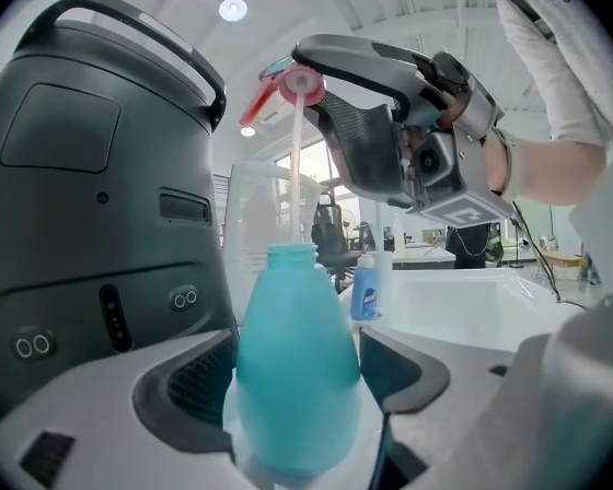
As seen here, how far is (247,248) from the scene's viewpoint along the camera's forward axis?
55.4cm

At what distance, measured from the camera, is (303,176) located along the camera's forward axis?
0.65m

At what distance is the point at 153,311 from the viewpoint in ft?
0.57

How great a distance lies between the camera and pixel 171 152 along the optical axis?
0.22 metres

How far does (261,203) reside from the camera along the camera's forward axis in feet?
1.81

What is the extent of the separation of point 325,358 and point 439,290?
0.53 metres

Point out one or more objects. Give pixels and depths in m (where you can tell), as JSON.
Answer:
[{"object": "dip tube", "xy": [297, 171]}, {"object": "teal spray bottle", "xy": [297, 366], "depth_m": 0.060}]

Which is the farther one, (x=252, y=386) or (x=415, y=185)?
(x=415, y=185)

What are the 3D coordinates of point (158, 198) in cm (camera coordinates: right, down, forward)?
(-23.0, -7.6, 19.8)

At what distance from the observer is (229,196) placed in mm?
475

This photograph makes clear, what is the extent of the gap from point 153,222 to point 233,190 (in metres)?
0.31

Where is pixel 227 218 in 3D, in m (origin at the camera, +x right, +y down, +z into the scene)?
(-0.253, -0.088, 0.492)

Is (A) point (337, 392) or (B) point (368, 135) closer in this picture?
(A) point (337, 392)

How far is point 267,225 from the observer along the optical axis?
59.7cm

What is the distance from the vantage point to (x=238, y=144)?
17.499 feet

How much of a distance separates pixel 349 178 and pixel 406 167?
0.168 feet

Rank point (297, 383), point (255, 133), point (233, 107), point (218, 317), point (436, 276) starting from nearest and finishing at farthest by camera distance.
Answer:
point (297, 383), point (218, 317), point (436, 276), point (233, 107), point (255, 133)

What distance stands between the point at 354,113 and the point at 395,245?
120.5 centimetres
